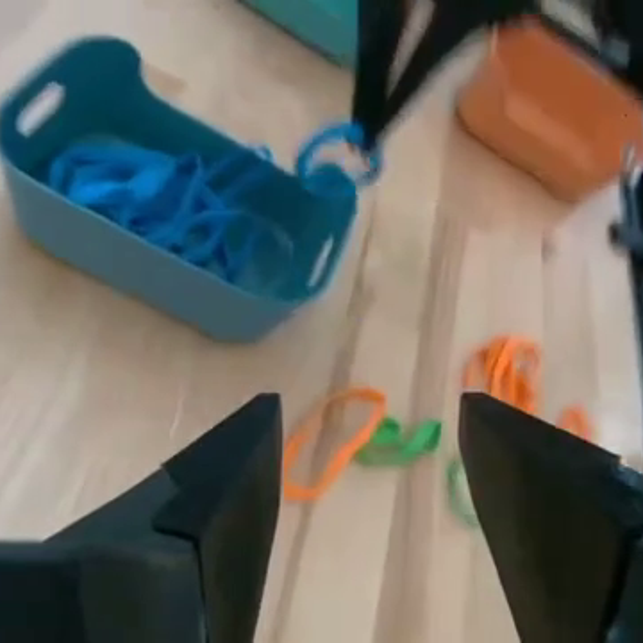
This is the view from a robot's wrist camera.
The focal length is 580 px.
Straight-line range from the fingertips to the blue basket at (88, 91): 25 cm.
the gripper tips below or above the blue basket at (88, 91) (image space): Below.
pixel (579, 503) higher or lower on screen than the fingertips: Lower.
